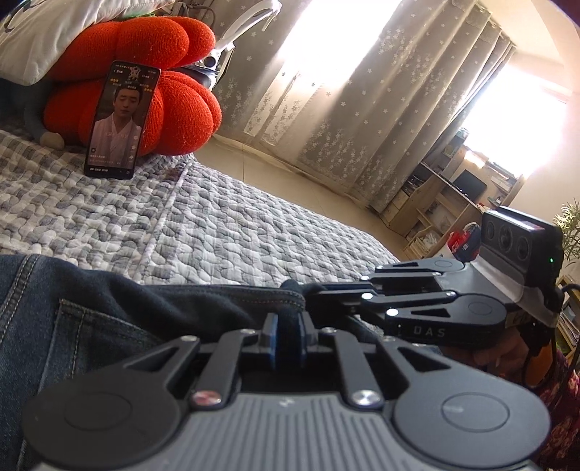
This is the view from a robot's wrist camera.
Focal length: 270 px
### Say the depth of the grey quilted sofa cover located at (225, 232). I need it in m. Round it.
0.33 m.

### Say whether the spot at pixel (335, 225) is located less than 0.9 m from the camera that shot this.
Yep.

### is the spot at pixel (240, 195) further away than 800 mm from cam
Nope.

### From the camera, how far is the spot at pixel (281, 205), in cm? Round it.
49 cm.

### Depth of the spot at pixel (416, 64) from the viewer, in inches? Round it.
63 in.

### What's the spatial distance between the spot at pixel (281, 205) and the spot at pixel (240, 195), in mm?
88 mm.

